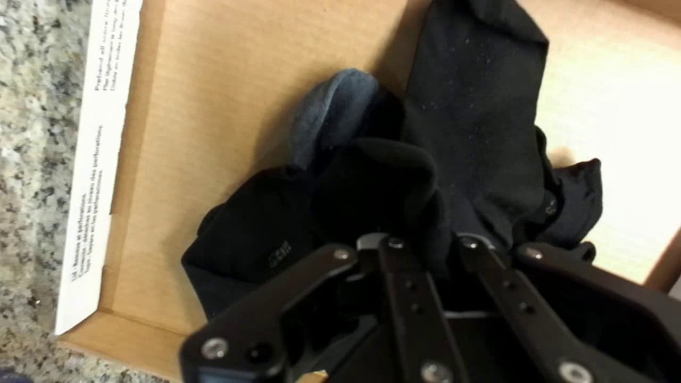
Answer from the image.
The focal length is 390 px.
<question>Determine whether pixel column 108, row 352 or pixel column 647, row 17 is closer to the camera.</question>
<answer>Pixel column 647, row 17, by the look of it.</answer>
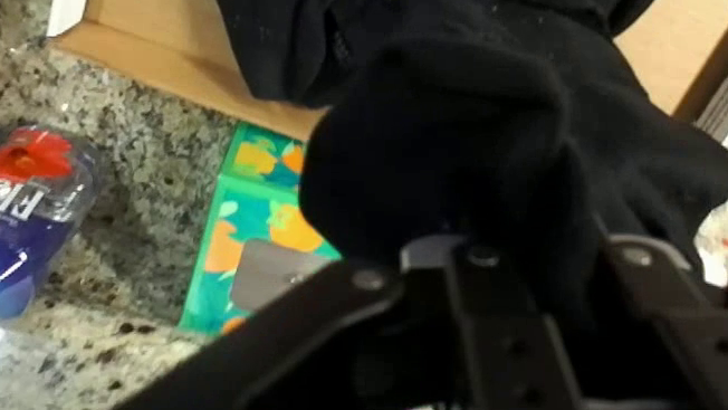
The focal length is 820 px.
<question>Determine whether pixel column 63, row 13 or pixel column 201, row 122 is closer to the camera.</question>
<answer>Pixel column 63, row 13, by the look of it.</answer>
